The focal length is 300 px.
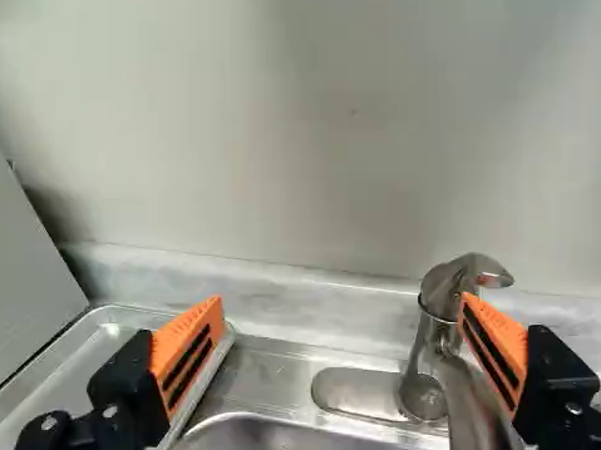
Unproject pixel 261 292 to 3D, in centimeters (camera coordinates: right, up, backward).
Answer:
(-5.3, -9.7, -43.1)

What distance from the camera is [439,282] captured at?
0.238 meters

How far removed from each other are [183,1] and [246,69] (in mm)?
77

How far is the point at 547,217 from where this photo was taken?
11.49 inches

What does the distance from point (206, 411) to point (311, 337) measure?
155 mm

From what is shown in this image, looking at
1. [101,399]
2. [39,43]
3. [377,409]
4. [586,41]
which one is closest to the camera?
[101,399]

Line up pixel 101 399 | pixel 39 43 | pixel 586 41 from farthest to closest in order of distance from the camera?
pixel 39 43
pixel 586 41
pixel 101 399

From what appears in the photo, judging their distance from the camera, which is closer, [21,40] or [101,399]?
[101,399]

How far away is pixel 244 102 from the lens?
32.8 centimetres

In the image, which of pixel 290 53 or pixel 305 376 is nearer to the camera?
pixel 290 53

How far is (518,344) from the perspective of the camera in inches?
4.59

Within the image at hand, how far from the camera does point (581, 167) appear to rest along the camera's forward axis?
26.0cm

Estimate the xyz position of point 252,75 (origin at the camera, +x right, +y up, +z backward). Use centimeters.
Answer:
(-4.6, 14.8, -31.2)

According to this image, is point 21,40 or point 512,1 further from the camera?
point 21,40

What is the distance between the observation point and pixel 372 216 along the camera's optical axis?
353mm

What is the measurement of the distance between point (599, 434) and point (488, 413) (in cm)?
5.5

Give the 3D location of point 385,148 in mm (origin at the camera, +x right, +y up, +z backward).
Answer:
(90, 80, -308)

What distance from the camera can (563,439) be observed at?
0.264 ft

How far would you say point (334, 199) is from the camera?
1.167 ft

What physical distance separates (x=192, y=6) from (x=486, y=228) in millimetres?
374

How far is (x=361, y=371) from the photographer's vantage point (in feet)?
1.208

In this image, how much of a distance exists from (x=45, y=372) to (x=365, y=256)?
17.21 inches

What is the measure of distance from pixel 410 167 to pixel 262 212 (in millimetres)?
191
